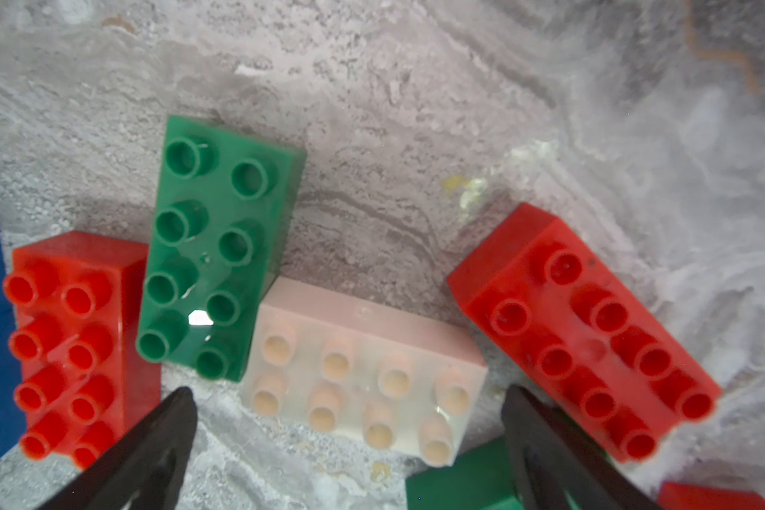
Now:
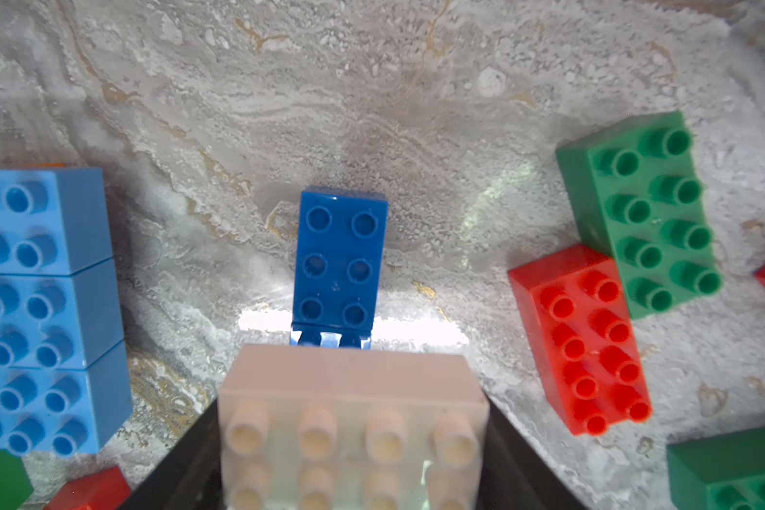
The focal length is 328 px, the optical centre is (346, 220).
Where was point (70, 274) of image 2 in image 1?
out of view
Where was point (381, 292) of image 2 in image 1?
hidden
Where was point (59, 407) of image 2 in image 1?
out of view
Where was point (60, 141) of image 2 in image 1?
out of view
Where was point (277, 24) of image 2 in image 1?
out of view
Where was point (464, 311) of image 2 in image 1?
hidden
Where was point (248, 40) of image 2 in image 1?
out of view
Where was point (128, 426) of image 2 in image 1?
out of view
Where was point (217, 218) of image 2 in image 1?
out of view
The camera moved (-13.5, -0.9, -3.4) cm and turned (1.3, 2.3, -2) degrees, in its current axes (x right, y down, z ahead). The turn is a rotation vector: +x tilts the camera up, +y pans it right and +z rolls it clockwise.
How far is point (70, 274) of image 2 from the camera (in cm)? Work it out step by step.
Same point in image 1: out of view, so can't triangulate
Estimated depth ≈ 10.6 cm
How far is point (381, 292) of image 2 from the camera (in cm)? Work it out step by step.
Same point in image 1: hidden, so can't triangulate
Estimated depth ≈ 14.4 cm
